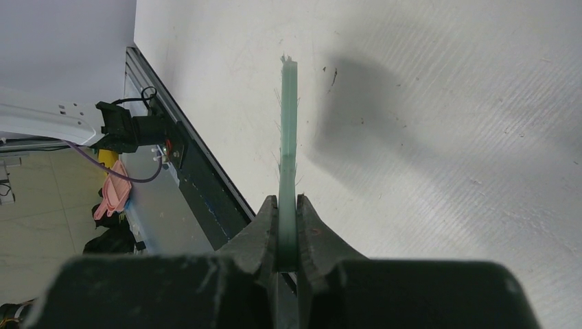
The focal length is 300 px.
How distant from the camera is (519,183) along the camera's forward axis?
19.9 centimetres

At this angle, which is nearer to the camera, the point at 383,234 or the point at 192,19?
the point at 383,234

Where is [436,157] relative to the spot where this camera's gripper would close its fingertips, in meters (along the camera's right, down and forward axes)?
(0.118, -0.025, 0.088)

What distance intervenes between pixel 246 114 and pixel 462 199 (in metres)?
0.292

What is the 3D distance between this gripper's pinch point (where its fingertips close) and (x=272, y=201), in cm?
1.8

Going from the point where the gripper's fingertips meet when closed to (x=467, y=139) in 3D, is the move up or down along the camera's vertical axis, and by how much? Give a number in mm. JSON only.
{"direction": "up", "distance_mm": 38}

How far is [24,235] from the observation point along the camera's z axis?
2.389 meters

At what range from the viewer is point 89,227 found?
265.3cm

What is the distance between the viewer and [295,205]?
0.409ft

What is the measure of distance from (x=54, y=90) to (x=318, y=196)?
0.791 m

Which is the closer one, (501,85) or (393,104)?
(501,85)

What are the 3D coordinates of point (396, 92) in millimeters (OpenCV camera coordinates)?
(90, -64, 255)

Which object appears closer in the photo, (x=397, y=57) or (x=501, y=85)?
(x=501, y=85)

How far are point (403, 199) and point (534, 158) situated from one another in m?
0.099

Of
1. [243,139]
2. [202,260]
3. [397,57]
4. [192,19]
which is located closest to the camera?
[202,260]

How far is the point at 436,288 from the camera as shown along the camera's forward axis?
0.033m

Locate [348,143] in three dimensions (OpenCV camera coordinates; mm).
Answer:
(58, -24, 299)

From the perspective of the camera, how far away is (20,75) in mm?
684

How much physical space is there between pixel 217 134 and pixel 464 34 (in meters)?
0.374

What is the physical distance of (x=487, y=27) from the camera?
20.1 cm

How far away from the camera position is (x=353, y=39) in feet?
0.915

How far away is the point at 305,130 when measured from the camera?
0.341 metres

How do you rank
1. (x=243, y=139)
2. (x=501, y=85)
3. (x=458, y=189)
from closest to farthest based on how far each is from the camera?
1. (x=501, y=85)
2. (x=458, y=189)
3. (x=243, y=139)

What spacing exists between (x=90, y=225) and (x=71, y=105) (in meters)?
2.691

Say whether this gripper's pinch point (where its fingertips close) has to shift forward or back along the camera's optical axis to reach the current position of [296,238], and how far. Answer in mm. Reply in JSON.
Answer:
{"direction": "back", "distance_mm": 33}

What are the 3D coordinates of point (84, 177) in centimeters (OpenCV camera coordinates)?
(-208.8, 10.2, 295.4)

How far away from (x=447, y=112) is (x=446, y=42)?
52 mm
